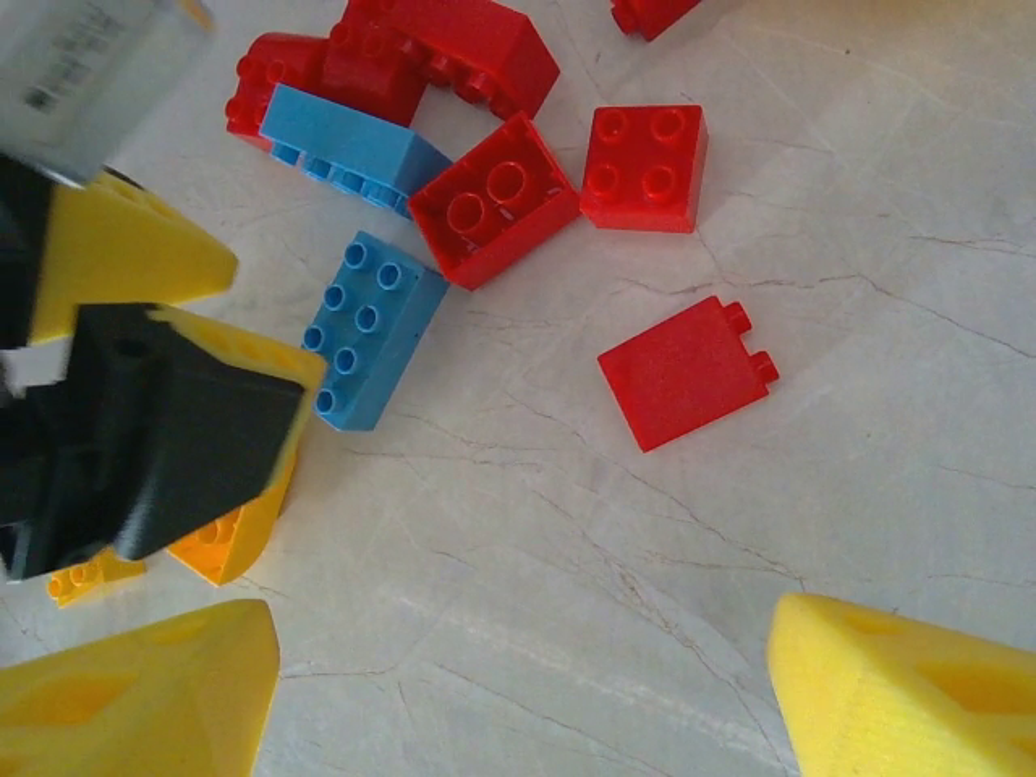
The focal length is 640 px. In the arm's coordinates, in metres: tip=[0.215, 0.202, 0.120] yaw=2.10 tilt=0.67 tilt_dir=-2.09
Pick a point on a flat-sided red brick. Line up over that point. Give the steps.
Flat-sided red brick: at (685, 369)
Spot straight below the gripper: (651, 540)
Offset right in the image: about 0.014 m
Offset up in the image: about 0.049 m
Image right, in the arm's axes = (cos(yaw), sin(yaw)) = (cos(2.10), sin(2.10)) = (-0.505, 0.863)
Image up, in the arm's axes = (-sin(yaw), cos(yaw)) = (-0.863, -0.505)
Move = offset right * image right + offset up * image up = 0.014 * (-0.505, 0.863) + 0.049 * (-0.863, -0.505) = (-0.049, -0.013) m
Target = tip + move = (0.215, 0.202) + (-0.049, -0.013) = (0.166, 0.189) m
Distance to move = sqrt((-0.049)^2 + (-0.013)^2) = 0.051 m
Lined up before the move (within 0.02 m)? 0.051 >= 0.02, so no
